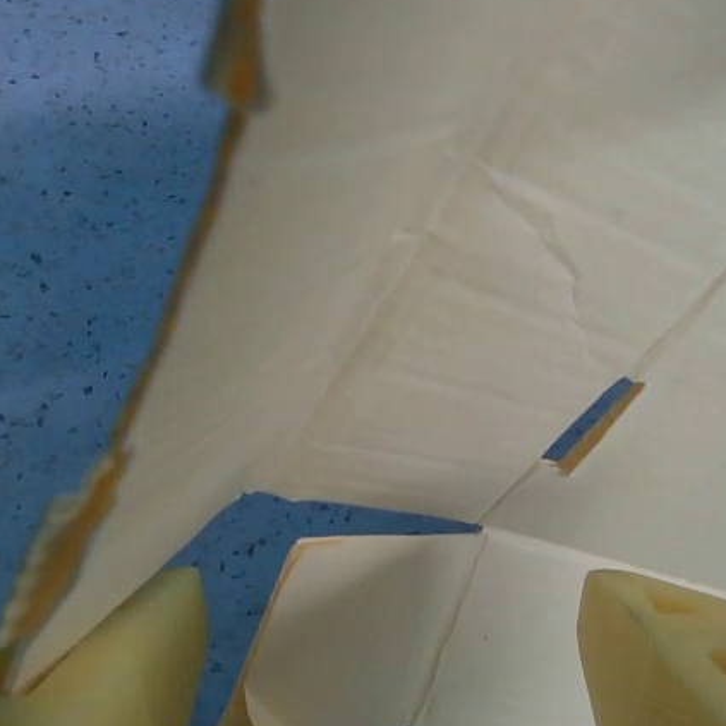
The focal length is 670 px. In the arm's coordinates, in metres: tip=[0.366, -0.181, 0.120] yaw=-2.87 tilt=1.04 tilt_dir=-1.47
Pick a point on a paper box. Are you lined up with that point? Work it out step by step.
Paper box: pixel (538, 187)
Where the gripper would land, going straight down: (371, 617)
Gap right in the image ≈ 0.000 m
Gap up in the image ≈ 0.031 m
Image right, in the arm's axes = (cos(yaw), sin(yaw)) = (cos(-2.87), sin(-2.87)) = (-0.963, -0.268)
Image up, in the arm's axes = (-sin(yaw), cos(yaw)) = (0.268, -0.963)
Move = gap right * image right + gap up * image up = 0.000 * (-0.963, -0.268) + 0.031 * (0.268, -0.963) = (0.008, -0.030) m
Target = tip + move = (0.366, -0.181) + (0.008, -0.030) = (0.374, -0.211) m
Length of the move = sqrt(0.008^2 + (-0.030)^2) = 0.031 m
Lined up (within 0.02 m)? 0.031 >= 0.02, so no
